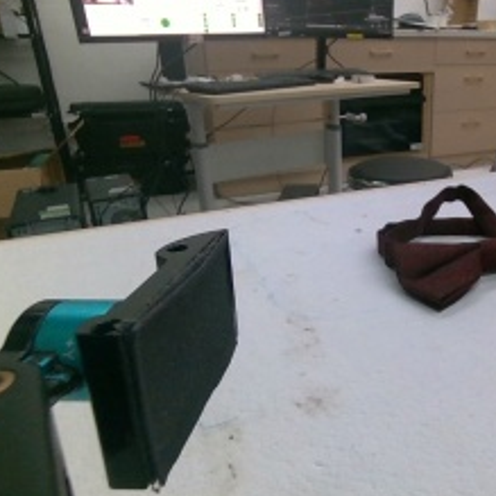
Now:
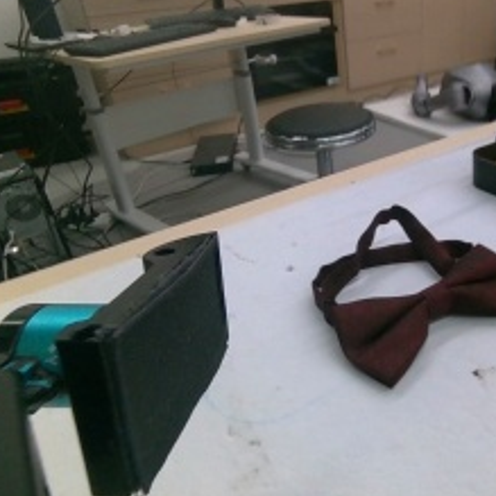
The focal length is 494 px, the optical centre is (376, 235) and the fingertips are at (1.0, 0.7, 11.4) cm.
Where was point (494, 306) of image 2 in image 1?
out of view
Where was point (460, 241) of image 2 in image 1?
out of view
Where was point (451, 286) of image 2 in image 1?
out of view
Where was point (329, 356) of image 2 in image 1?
[386, 286]
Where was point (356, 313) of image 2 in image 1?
[414, 251]
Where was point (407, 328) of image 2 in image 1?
[460, 266]
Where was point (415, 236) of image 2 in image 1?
[477, 212]
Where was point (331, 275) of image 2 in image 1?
[395, 229]
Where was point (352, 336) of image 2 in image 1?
[408, 268]
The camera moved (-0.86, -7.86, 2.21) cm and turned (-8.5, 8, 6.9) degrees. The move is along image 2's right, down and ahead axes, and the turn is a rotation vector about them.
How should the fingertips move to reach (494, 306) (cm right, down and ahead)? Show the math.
Same point in image 1: out of view, so can't triangulate
Depth by eye: about 28.7 cm
Right of the camera = (x - centre x) * depth / focal length = (494 - 376) * 28.7 / 494 = 6.9 cm
Down from the camera = (y - centre y) * depth / focal length = (306 - 235) * 28.7 / 494 = 4.1 cm
Offset = (right, down, depth) - fingertips = (6.9, 4.1, 28.7) - (1.0, 0.7, 11.4) = (5.9, 3.4, 17.3) cm
Between the fingers? no
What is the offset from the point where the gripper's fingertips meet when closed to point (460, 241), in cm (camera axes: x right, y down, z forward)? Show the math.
Same point in image 1: out of view, so can't triangulate
Depth by eye: about 34.1 cm
Right of the camera = (x - centre x) * depth / focal length = (460 - 376) * 34.1 / 494 = 5.8 cm
Down from the camera = (y - centre y) * depth / focal length = (241 - 235) * 34.1 / 494 = 0.4 cm
Offset = (right, down, depth) - fingertips = (5.8, 0.4, 34.1) - (1.0, 0.7, 11.4) = (4.8, -0.3, 22.7) cm
Between the fingers? no
